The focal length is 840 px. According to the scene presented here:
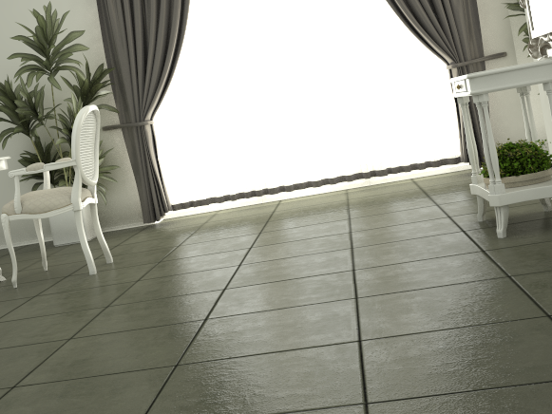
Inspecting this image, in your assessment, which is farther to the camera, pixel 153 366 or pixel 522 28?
pixel 522 28

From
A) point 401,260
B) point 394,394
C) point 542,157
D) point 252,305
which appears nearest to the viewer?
point 394,394

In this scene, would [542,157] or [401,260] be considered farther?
[542,157]

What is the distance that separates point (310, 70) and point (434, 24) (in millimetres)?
1137

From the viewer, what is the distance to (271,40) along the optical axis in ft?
24.3

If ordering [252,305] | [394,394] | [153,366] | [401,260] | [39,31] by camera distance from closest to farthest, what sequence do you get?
[394,394], [153,366], [252,305], [401,260], [39,31]

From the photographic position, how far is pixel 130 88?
7.37 meters

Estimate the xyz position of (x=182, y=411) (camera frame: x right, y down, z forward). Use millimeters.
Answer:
(-261, 568, 2368)

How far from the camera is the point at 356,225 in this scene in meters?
5.41

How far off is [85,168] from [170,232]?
165 cm

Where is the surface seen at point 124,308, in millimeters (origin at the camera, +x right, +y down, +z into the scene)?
(-717, 480, 3978)

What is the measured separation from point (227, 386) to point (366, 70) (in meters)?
5.21

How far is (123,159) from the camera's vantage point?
25.3 feet

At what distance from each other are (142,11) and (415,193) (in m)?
2.87

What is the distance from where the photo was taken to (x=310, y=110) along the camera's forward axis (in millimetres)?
7492

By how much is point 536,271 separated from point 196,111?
4.67 metres

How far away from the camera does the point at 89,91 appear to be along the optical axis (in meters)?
7.24

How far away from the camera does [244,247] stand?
17.4ft

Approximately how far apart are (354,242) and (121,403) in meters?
2.44

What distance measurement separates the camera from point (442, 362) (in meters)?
2.45

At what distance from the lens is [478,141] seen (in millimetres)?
7190

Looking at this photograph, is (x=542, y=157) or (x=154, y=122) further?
(x=154, y=122)

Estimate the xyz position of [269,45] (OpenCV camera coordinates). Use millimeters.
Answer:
(-57, -1438, 7392)
